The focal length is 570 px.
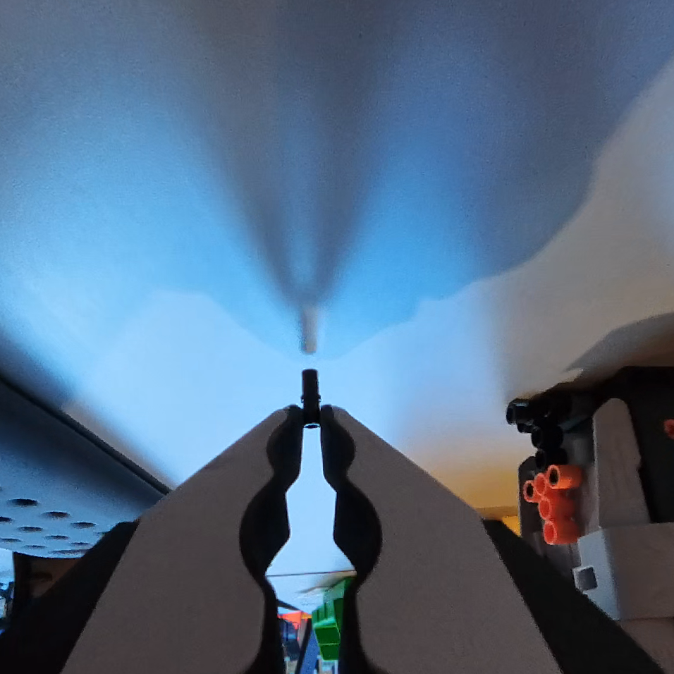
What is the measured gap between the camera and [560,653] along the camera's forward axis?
66 millimetres

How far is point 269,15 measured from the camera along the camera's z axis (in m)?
0.082

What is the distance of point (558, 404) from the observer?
18.5 centimetres

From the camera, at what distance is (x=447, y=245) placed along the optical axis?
12.2cm

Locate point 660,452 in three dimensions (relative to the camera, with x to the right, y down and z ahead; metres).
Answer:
(0.092, 0.036, 0.162)

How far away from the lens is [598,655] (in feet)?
0.217

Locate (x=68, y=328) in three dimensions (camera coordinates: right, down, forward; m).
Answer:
(-0.064, 0.000, 0.137)

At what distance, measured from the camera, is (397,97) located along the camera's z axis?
0.305 feet

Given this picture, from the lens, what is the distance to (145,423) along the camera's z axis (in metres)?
0.190

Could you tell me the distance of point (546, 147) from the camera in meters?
0.103

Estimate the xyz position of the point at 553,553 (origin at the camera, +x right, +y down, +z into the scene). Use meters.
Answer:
(0.072, 0.074, 0.179)

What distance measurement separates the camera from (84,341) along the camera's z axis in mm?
143
